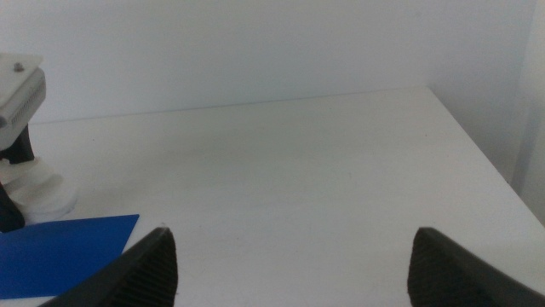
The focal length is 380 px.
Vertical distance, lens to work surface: 0.244 m.
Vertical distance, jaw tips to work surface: 0.157 m.
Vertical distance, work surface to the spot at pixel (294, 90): 0.015 m.
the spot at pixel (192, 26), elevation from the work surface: 0.133 m.
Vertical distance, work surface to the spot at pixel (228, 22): 0.134 m.
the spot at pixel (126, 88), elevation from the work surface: 0.047 m.
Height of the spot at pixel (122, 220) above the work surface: 0.000 m.
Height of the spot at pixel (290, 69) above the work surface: 0.052 m.
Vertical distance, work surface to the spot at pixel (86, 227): 0.000 m.
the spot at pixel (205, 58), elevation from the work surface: 0.083 m.
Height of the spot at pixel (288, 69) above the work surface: 0.053 m.
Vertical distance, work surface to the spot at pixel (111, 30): 0.139 m.
